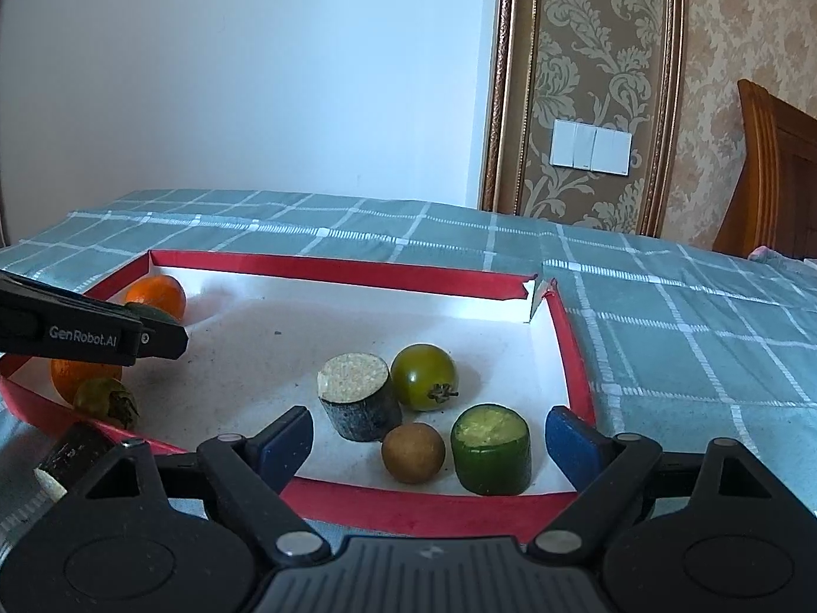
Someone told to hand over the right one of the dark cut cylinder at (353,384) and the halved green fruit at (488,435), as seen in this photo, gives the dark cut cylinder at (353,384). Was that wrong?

Yes

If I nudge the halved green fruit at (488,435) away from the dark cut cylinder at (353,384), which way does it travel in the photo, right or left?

Right

